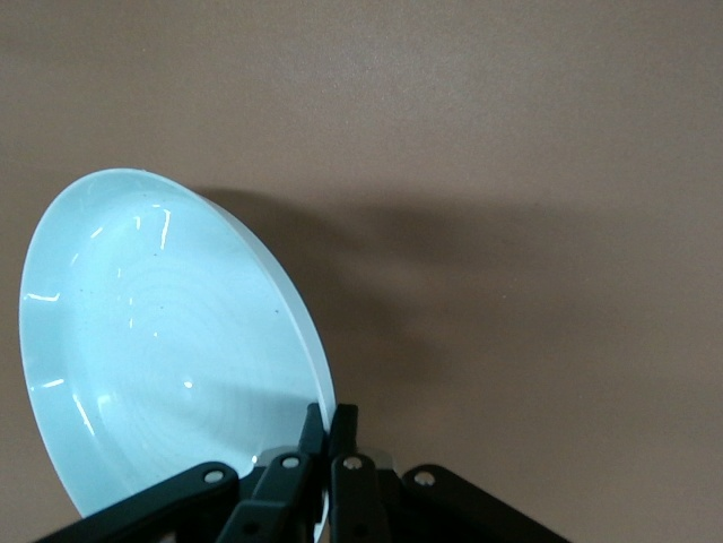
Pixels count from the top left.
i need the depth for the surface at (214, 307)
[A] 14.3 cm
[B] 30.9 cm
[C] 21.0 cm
C
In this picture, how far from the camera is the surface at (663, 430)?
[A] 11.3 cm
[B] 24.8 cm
B
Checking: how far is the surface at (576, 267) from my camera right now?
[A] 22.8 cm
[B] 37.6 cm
A
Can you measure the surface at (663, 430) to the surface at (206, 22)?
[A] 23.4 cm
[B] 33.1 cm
B
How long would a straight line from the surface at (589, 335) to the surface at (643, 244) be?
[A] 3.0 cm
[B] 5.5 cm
B
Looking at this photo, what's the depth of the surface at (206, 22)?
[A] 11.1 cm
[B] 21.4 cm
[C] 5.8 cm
B
